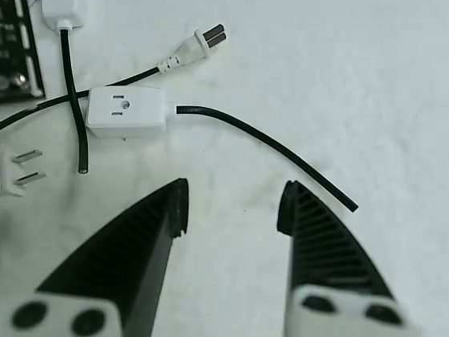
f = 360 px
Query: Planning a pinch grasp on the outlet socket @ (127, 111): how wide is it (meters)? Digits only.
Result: 0.032
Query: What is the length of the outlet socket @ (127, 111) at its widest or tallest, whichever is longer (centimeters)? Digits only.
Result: 4.8
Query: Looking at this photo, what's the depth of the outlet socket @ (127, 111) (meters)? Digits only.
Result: 0.221
